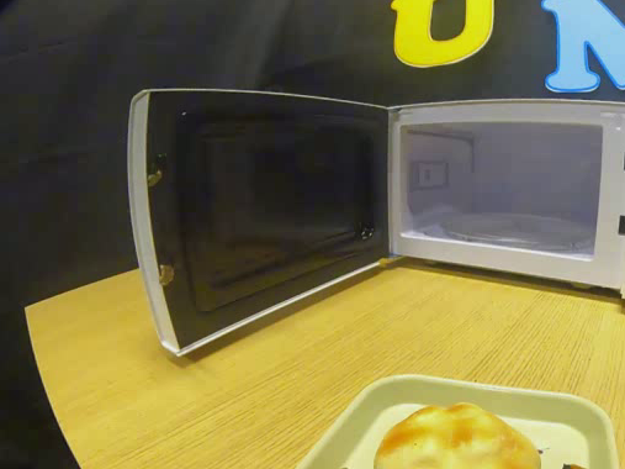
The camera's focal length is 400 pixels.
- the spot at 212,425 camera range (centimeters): 24.4
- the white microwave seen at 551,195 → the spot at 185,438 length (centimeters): 56.5
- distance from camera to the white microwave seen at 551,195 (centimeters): 51.4
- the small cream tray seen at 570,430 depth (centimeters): 16.7
